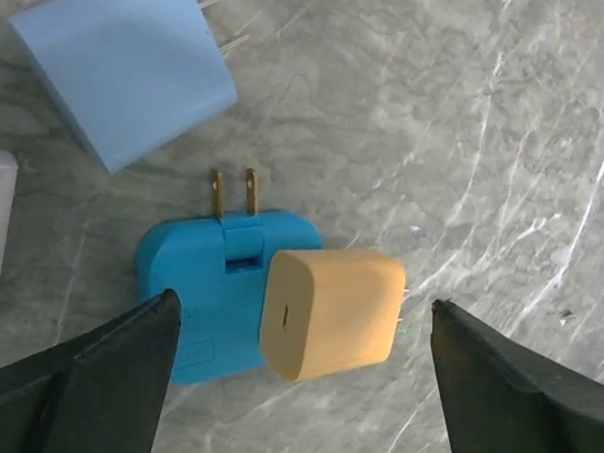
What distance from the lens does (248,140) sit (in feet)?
0.591

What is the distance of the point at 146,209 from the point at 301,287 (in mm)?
57

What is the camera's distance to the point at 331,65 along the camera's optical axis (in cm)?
18.9

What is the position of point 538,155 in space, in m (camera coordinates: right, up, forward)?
(0.130, 0.039, 0.272)

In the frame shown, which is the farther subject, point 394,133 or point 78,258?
point 394,133

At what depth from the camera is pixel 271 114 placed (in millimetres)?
182

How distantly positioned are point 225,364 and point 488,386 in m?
0.106

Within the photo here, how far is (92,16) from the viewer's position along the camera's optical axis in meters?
0.121

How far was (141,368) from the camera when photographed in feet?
0.396

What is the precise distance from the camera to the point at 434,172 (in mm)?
233

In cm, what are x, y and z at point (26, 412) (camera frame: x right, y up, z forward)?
(-4.1, -2.8, 7.5)

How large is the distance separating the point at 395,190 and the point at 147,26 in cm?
12.9

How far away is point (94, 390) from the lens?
97 mm

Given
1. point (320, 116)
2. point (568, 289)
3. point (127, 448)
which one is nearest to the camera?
point (127, 448)

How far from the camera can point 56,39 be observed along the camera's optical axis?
0.388 ft

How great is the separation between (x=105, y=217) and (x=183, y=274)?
0.030 metres

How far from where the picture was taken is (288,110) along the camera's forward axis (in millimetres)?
185

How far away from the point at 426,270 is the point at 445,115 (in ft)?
0.246

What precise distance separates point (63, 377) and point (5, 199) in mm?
61

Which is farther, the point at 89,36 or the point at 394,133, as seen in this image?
the point at 394,133

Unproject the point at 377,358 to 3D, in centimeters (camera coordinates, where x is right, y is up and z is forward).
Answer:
(2.7, -4.8, 17.9)

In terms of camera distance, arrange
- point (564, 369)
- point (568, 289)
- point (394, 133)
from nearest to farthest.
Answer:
point (564, 369) < point (394, 133) < point (568, 289)

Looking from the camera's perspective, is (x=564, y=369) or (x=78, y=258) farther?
(x=78, y=258)
